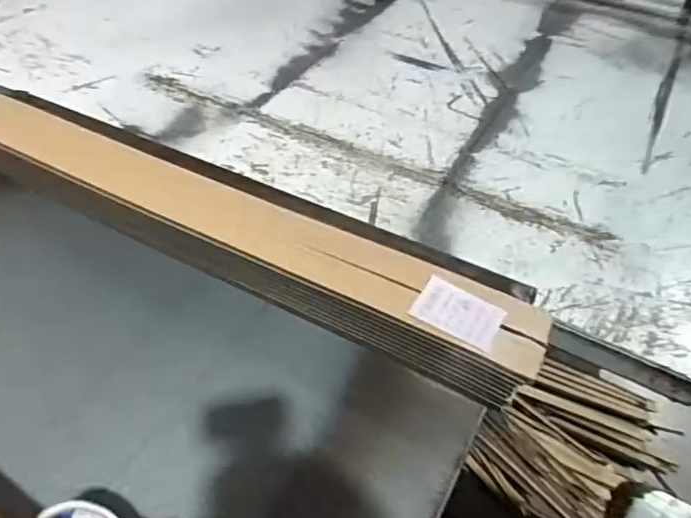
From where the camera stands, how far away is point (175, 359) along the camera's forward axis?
85.4 centimetres

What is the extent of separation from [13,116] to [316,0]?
93.9 centimetres

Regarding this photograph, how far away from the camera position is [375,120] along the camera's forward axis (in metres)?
1.21

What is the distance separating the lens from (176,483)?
638 mm

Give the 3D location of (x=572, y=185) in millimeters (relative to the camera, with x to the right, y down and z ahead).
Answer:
(405, -132, 1054)

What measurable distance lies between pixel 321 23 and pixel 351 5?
0.15 metres

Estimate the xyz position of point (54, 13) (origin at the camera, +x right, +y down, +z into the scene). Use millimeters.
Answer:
(-774, -653, 1471)

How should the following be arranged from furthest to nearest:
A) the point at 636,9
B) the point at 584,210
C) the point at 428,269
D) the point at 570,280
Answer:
the point at 636,9, the point at 584,210, the point at 570,280, the point at 428,269

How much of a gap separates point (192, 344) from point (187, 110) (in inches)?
21.85

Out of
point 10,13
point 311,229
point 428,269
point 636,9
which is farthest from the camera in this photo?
point 636,9

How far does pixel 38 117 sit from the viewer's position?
3.073 ft

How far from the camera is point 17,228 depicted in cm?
90.6

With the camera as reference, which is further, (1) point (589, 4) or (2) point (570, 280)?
(1) point (589, 4)

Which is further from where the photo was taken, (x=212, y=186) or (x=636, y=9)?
(x=636, y=9)

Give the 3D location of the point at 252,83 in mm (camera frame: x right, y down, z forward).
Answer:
(-209, -394, 1270)

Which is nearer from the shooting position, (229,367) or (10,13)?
(229,367)

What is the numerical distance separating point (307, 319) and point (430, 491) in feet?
0.91

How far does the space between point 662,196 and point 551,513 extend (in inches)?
32.62

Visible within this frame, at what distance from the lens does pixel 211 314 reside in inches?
33.77

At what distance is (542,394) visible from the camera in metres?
1.63

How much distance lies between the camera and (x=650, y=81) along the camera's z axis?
138.0 centimetres

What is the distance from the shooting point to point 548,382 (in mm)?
1632

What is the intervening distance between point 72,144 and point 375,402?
2.142ft
